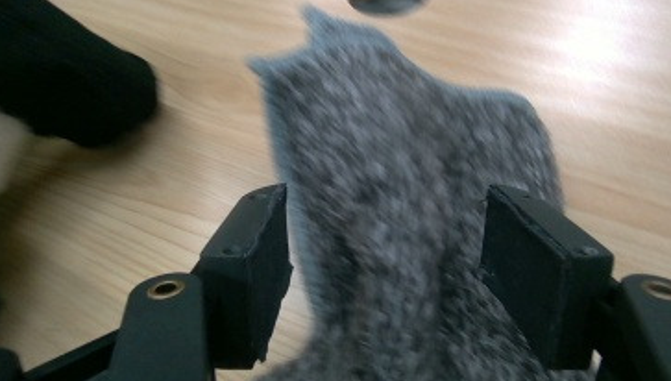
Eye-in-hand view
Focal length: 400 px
Find the real distance, not the image one, between the spot at pixel (268, 172) and the cloth located at (407, 246).
a) 25.1 cm
b) 4.5 cm
c) 8.0 cm
d) 14.2 cm
=> c) 8.0 cm
How far is the spot at pixel (111, 98) away from the spot at pixel (646, 233)?
a) 11.2 cm
b) 22.6 cm
c) 5.6 cm
d) 2.8 cm
=> b) 22.6 cm
How much distance separates the camera from the spot at pixel (145, 156)?
a) 19.9 cm
b) 13.4 cm
c) 9.1 cm
=> a) 19.9 cm
Say the depth of the cloth located at (407, 246).
a) 12.8 cm
b) 27.3 cm
c) 58.5 cm
=> a) 12.8 cm
Who's farther from the camera here, the spot at pixel (573, 219) or the spot at pixel (268, 172)?
a) the spot at pixel (268, 172)
b) the spot at pixel (573, 219)
=> a) the spot at pixel (268, 172)
14 cm — is the spot at pixel (98, 178) closer than that to the camera?
a) No
b) Yes
=> a) No
Can you tell me whether the spot at pixel (111, 98) or the spot at pixel (418, 4) is closer to the camera?
a) the spot at pixel (418, 4)
b) the spot at pixel (111, 98)
=> b) the spot at pixel (111, 98)
